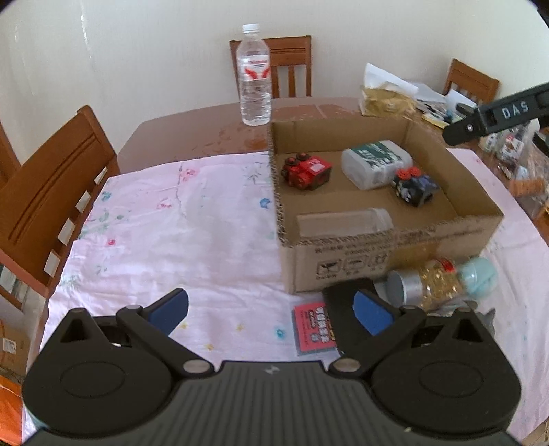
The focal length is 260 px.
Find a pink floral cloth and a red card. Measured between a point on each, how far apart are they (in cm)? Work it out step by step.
Pink floral cloth: pixel (165, 219), depth ~ 32.5 cm
Red card: pixel (313, 327), depth ~ 21.1 cm
Difference in the image plane ~ 20.6 cm
Depth difference = 32.5 - 21.1 = 11.4 cm
Distance = sqrt(difference in the image plane**2 + depth difference**2) = sqrt(20.6**2 + 11.4**2) = 23.5 cm
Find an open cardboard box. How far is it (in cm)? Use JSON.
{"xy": [388, 236], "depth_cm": 19.2}
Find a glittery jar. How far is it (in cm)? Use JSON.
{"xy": [442, 279], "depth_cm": 19.7}
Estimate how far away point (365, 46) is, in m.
1.029
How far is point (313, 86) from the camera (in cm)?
118.9
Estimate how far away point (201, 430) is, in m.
0.037
